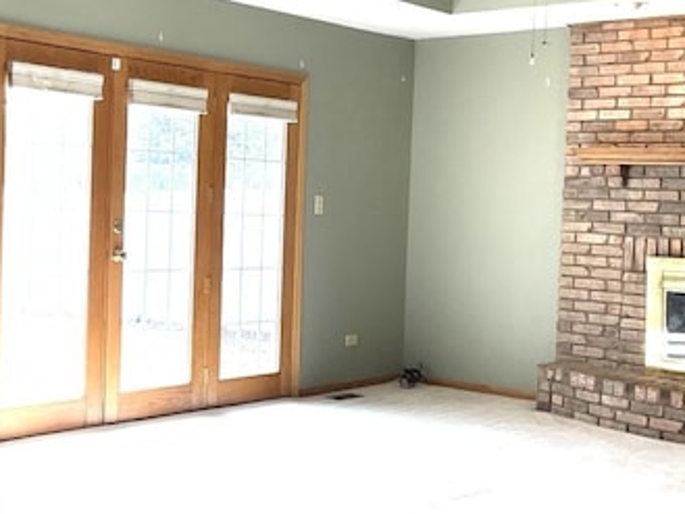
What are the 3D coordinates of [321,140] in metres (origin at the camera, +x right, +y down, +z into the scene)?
(-0.13, -0.73, 7.09)

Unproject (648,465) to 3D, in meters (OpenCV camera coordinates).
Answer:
(1.49, 1.02, 5.64)

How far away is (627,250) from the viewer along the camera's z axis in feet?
22.4

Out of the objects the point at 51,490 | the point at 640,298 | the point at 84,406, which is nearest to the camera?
the point at 51,490

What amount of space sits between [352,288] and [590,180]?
1.65 m

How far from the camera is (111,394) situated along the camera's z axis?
585 centimetres

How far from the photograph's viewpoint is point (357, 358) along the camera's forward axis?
7.49 meters

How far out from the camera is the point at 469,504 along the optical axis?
15.4ft

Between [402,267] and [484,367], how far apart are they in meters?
0.89

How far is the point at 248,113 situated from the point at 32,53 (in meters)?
1.52

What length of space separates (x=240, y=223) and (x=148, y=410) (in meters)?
1.24

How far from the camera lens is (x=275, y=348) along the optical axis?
6.94 meters

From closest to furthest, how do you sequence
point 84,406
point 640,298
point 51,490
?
1. point 51,490
2. point 84,406
3. point 640,298

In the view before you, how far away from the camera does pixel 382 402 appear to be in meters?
6.92

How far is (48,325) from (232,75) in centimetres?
183

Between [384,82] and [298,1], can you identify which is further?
[384,82]

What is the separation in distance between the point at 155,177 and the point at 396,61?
2288 millimetres

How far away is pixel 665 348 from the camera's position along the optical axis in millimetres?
6674

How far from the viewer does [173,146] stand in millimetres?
6121

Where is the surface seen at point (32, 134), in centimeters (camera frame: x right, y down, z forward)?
(-151, -60, 540)

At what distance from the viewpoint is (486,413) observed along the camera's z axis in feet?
22.1

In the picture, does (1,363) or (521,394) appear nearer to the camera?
(1,363)

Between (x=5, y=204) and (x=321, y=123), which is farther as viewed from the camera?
(x=321, y=123)
